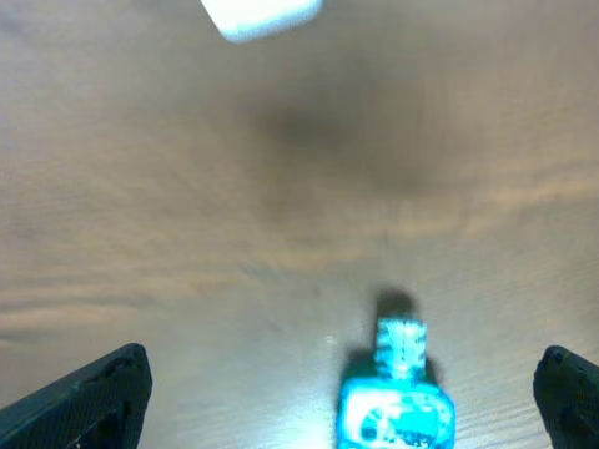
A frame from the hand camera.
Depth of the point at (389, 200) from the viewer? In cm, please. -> 29.4 cm
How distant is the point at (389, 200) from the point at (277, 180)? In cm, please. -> 8.4 cm
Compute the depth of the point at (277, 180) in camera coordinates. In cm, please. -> 30.1 cm
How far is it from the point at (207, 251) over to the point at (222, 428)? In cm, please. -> 12.0 cm
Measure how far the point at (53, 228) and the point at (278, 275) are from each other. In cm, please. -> 16.4 cm
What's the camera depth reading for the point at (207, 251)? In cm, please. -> 29.6 cm
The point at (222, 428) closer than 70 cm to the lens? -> yes
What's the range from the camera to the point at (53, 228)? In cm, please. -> 30.5 cm
